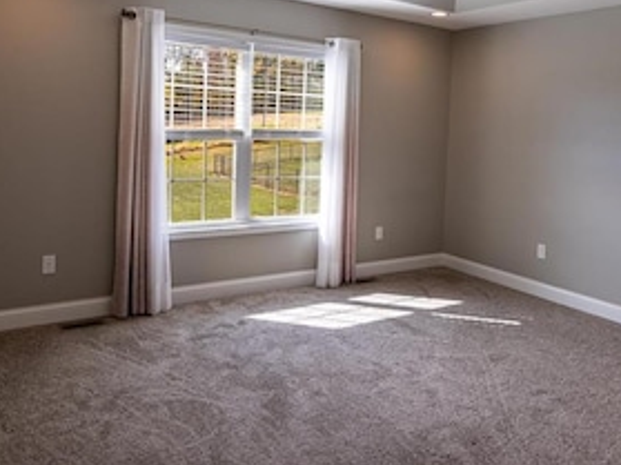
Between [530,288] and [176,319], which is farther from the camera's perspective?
[530,288]

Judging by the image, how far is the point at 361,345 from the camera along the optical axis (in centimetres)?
380

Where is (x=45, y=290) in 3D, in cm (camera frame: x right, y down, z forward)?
(-169, 35, 386)

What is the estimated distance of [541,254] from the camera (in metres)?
4.91

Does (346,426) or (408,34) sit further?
(408,34)

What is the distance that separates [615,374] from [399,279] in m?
2.08

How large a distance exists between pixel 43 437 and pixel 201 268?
1.93 metres

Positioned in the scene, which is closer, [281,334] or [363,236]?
[281,334]

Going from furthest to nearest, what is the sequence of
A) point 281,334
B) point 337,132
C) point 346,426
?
1. point 337,132
2. point 281,334
3. point 346,426

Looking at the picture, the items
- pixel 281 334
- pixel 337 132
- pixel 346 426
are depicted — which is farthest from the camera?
pixel 337 132

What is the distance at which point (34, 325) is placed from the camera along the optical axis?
3833mm

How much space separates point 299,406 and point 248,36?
263 centimetres

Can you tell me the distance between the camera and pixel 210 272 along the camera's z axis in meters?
4.50

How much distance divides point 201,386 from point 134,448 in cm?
59

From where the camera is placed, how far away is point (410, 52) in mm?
5181

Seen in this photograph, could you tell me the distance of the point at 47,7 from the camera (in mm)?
3503

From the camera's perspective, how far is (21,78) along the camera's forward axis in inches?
138

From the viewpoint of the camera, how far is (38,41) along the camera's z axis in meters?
3.52

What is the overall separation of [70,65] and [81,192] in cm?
82

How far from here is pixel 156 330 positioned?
388 centimetres

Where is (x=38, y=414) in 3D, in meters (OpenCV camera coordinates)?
(-1.23, 0.81, 2.82)

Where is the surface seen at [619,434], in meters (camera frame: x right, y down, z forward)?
(1.41, 0.90, 2.87)

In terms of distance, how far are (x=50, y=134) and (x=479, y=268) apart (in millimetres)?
3740
